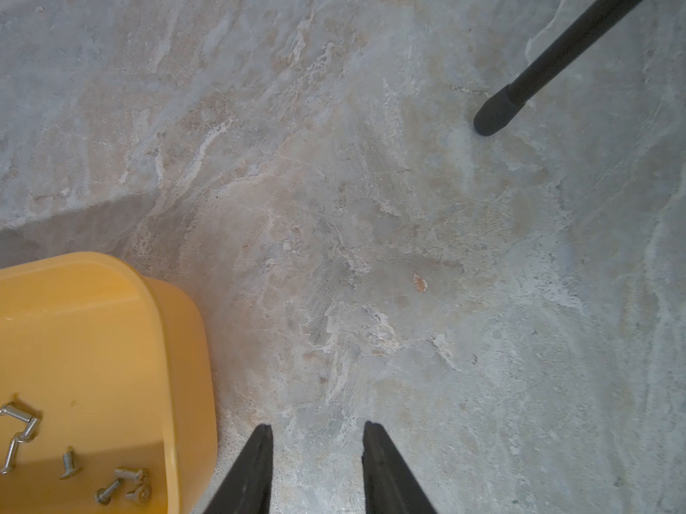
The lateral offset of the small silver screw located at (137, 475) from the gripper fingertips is 12.7 cm to the left.
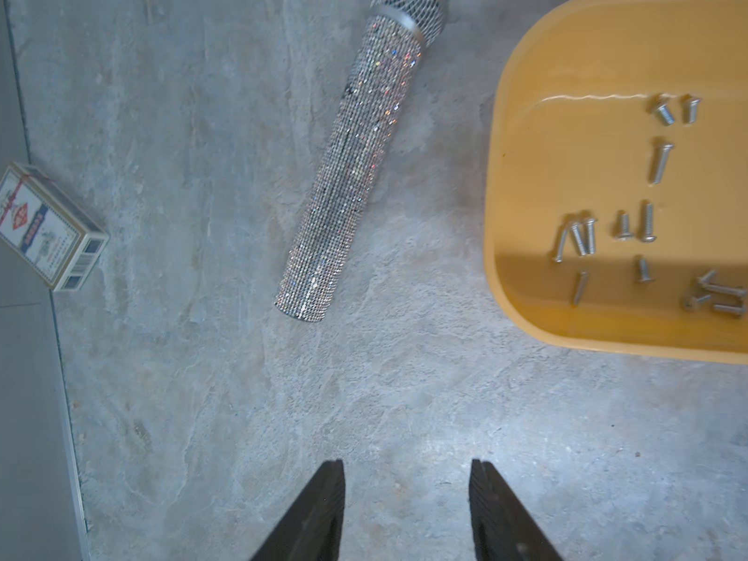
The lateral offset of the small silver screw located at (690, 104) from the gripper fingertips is 17.6 cm to the right.
